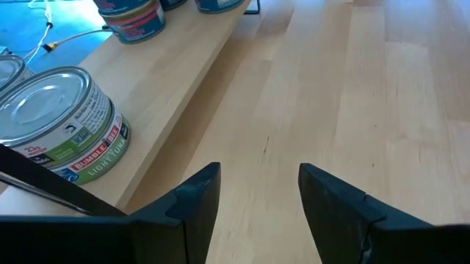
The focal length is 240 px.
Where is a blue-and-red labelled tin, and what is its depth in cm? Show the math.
Pixel: (134, 26)
Edges: (112, 31), (164, 14)
Size in the image = √((164 − 112)² + (31 − 14)²) = 55 px
Physical size ≈ 7.5 cm
Distance from the camera = focal length × physical size / size in the image = 240 × 7.5 / 55 = 32.7 cm
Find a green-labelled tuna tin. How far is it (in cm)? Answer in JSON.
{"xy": [56, 112], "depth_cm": 16.3}
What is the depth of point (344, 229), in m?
0.070
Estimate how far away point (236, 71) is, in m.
0.328
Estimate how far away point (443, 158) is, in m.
0.202
